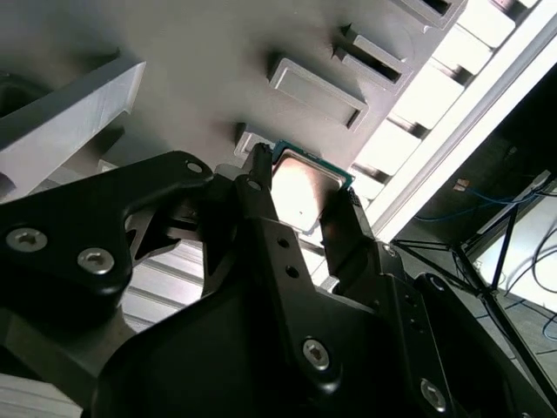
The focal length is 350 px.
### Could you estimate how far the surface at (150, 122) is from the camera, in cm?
21.5 cm

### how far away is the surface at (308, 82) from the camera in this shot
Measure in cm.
19.2 cm

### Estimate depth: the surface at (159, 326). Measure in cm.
6.4 cm

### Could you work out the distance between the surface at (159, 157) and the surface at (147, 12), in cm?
12.2 cm

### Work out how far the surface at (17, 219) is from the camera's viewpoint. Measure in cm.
6.5 cm

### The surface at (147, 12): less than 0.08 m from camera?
no

